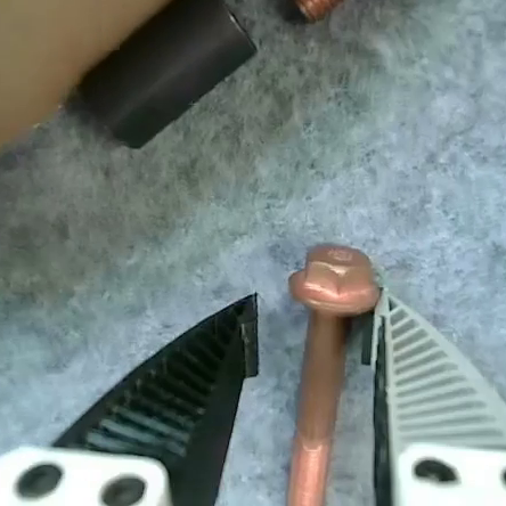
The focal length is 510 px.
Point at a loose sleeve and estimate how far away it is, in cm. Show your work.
Position in the image: (163, 63)
Edge pixels: (99, 125), (230, 12)
Apparent size = sqrt((230 - 99)**2 + (125 - 12)**2) = 173 px
Physical size ~ 3.4 cm
Distance = focal length * physical size / apparent size = 510 * 3.4 / 173 = 10.0 cm
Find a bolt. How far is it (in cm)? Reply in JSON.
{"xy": [320, 404], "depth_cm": 12.4}
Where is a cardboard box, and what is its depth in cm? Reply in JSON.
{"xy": [21, 39], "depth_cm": 7.8}
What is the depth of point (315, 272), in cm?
11.1
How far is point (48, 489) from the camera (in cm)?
7.2
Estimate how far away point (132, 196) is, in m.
0.12
